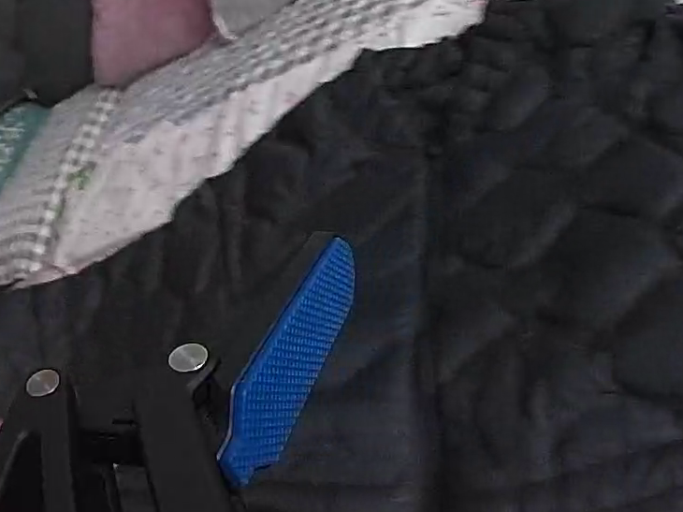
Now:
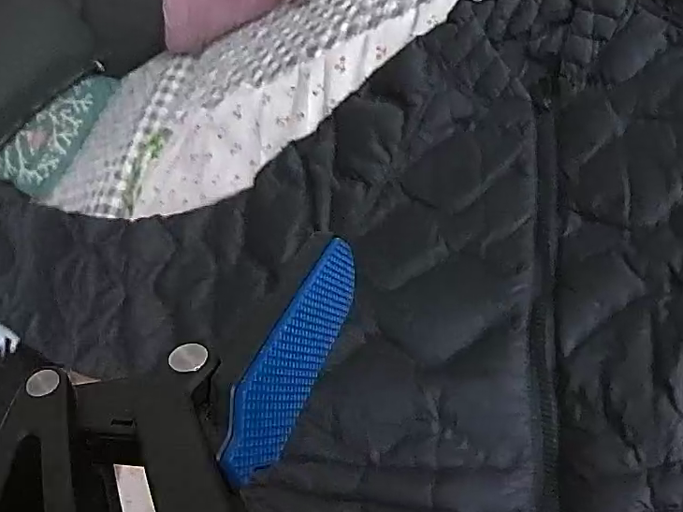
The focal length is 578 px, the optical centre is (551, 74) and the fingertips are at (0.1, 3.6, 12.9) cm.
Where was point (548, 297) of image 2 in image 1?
[429, 330]
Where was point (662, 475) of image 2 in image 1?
[527, 493]
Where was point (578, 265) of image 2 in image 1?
[456, 302]
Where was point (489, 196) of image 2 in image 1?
[381, 236]
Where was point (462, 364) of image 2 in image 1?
[353, 389]
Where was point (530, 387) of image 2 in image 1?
[411, 411]
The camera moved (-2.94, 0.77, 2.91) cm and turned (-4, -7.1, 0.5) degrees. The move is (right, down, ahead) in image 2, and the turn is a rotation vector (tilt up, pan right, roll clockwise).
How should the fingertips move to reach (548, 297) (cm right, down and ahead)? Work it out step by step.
In image 1: (429, 330)
Lens distortion: too large to triangulate
Estimated depth ≈ 29.5 cm
Right of the camera ≈ -0.1 cm
Down from the camera ≈ 12.0 cm
Offset = (right, down, depth) - fingertips = (-0.1, 12.0, 29.5) - (0.1, 3.6, 12.9) = (-0.2, 8.4, 16.6) cm
Would the fingertips close on that exact spot? no
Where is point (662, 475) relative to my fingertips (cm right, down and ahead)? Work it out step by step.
In image 1: (527, 493)
Lens distortion: too large to triangulate
Estimated depth ≈ 19.9 cm
Right of the camera ≈ 4.8 cm
Down from the camera ≈ 17.1 cm
Offset = (right, down, depth) - fingertips = (4.8, 17.1, 19.9) - (0.1, 3.6, 12.9) = (4.7, 13.5, 7.0) cm
Would the fingertips close on that exact spot? no
